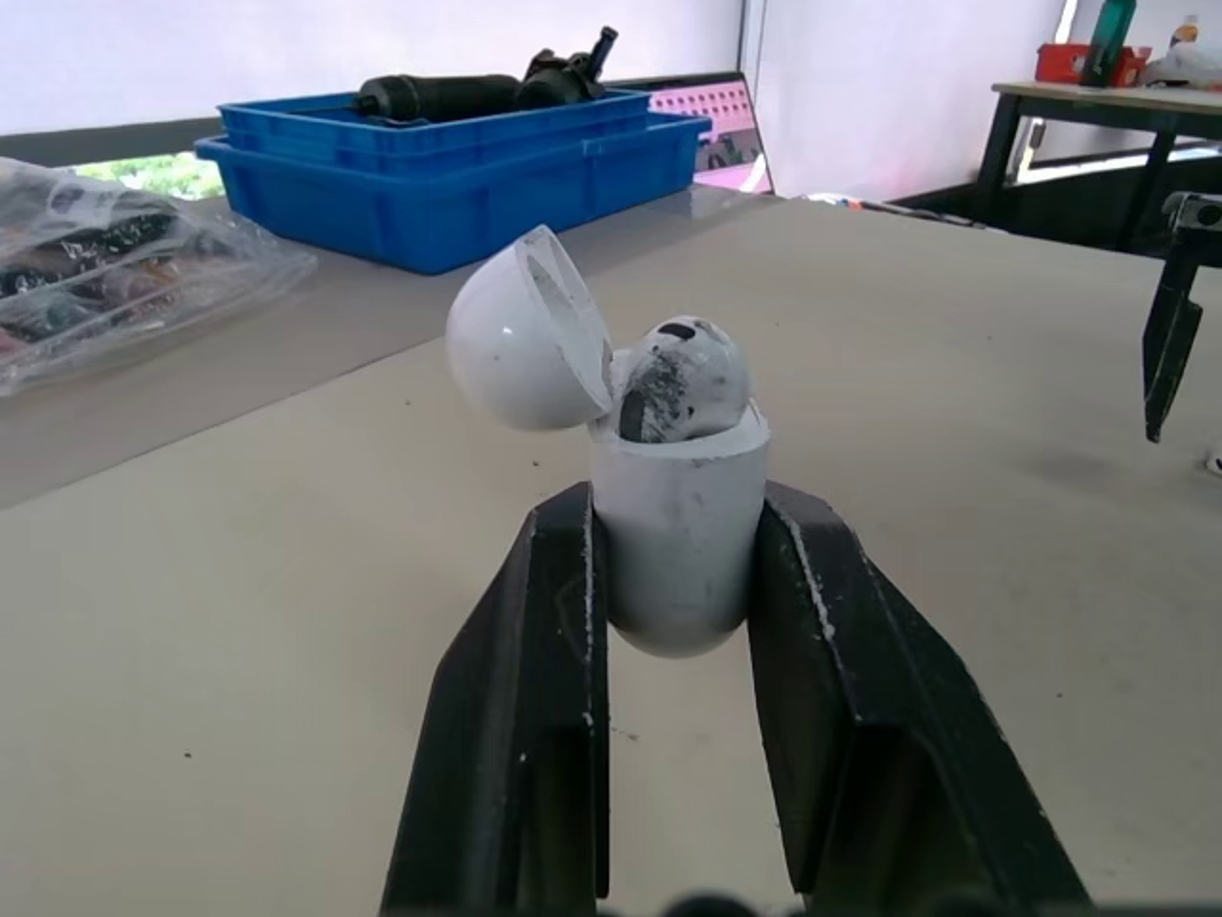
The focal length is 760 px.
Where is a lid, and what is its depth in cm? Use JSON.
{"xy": [527, 348], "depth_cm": 7.2}
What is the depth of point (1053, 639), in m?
0.201
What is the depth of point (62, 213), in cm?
37.7
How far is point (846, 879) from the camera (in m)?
0.066
